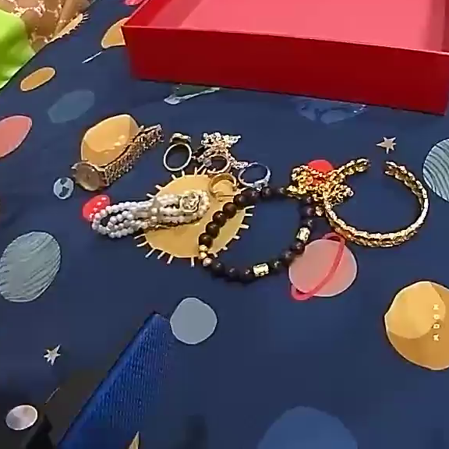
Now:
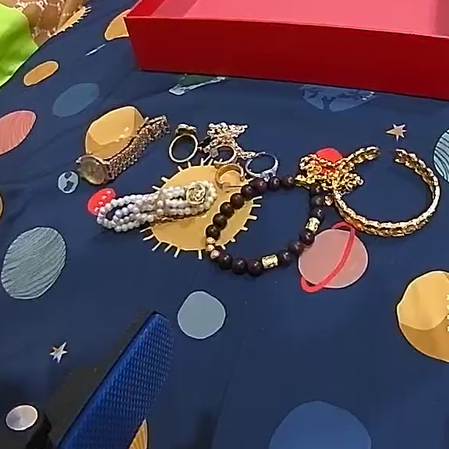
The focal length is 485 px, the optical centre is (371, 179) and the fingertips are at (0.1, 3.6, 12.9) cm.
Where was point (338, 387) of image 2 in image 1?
[325, 393]
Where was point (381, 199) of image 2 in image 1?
[370, 210]
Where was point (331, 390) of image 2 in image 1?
[318, 396]
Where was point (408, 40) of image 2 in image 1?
[400, 54]
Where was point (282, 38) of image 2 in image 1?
[276, 50]
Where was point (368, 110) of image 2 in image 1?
[359, 122]
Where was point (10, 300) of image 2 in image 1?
[5, 303]
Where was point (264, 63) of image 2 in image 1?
[258, 74]
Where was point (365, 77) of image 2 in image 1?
[357, 90]
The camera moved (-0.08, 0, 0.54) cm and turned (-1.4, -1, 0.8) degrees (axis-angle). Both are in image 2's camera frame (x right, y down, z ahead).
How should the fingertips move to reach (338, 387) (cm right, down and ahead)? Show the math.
Same point in image 1: (325, 393)
Lens distortion: too large to triangulate
Depth by eye: about 19.9 cm
Right of the camera: about -1.4 cm
Down from the camera: about 9.2 cm
Offset = (right, down, depth) - fingertips = (-1.4, 9.2, 19.9) - (0.1, 3.6, 12.9) = (-1.5, 5.6, 7.0) cm
If I closed now, would that point be between the fingertips? no
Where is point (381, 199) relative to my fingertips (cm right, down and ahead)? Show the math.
Same point in image 1: (370, 210)
Lens distortion: small
With the camera's turn undone = (370, 210) rotated by (1.4, 1, -0.8) degrees = (379, 198)
Disparity in x = 379 - 381 = -2 px, too small to triangulate
Depth by eye: about 26.8 cm
Right of the camera = (x - centre x) * depth / focal length = (381 - 371) * 26.8 / 485 = 0.6 cm
Down from the camera = (y - centre y) * depth / focal length = (199 - 179) * 26.8 / 485 = 1.1 cm
Offset = (right, down, depth) - fingertips = (0.6, 1.1, 26.8) - (0.1, 3.6, 12.9) = (0.5, -2.5, 13.9) cm
If I closed now, would that point be between the fingertips? no
